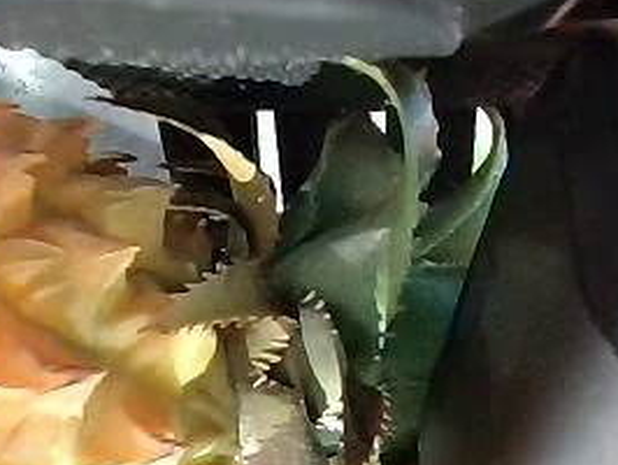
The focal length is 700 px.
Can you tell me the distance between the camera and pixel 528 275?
0.197ft

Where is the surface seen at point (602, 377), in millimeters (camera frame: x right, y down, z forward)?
(23, 12, 53)

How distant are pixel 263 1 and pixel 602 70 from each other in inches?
1.08

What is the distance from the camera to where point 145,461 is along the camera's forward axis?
8.0cm

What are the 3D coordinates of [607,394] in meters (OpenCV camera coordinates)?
(0.024, 0.013, 0.054)

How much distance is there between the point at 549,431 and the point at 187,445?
0.042 metres

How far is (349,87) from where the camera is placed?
0.082 m

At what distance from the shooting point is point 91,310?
0.083m

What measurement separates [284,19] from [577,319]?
0.035 m

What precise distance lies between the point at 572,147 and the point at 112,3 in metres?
0.039

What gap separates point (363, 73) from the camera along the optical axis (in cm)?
8.0

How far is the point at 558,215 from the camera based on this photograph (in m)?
0.057

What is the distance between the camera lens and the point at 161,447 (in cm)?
8.0

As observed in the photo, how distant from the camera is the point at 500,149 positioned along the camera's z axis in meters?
0.080

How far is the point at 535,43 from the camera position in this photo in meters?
0.066

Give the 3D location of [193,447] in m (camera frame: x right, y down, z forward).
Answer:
(-0.013, 0.025, 0.082)
